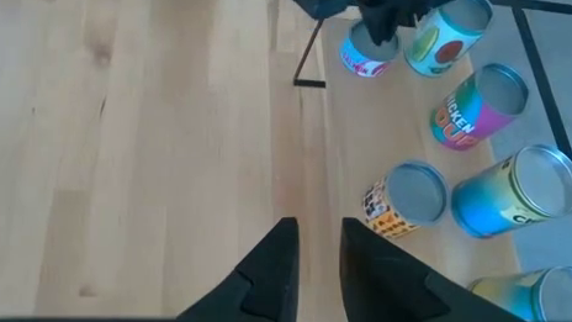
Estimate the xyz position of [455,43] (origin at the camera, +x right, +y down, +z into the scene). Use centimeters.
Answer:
(18.9, -13.1, 45.2)

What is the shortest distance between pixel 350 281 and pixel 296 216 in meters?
0.465

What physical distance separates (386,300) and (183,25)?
64.3 cm

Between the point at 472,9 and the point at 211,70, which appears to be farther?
the point at 211,70

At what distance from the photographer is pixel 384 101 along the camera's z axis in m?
0.473

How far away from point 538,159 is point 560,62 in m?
2.148

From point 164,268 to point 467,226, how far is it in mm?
357

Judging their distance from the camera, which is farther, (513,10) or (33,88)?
(513,10)

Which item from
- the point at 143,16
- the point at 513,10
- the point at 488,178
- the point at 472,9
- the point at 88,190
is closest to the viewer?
the point at 488,178

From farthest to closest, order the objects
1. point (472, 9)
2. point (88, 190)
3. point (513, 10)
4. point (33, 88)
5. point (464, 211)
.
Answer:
point (513, 10) > point (33, 88) > point (88, 190) > point (472, 9) > point (464, 211)

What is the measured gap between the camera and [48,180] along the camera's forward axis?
499 mm

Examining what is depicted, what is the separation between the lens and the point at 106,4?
620 millimetres

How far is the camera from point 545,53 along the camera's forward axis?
2088mm

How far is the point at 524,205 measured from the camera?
351 mm

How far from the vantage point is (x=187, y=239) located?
51.0cm

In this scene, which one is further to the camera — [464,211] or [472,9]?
[472,9]

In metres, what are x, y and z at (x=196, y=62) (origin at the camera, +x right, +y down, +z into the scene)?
(-0.139, -0.153, 0.614)

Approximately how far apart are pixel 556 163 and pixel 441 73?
7.16 inches

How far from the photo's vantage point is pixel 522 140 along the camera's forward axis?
182.5 centimetres

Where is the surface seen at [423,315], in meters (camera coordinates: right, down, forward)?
(0.020, 0.023, 0.058)

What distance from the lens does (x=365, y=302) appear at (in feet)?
0.264

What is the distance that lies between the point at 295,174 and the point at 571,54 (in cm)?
221.6

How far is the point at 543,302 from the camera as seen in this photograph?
311 millimetres
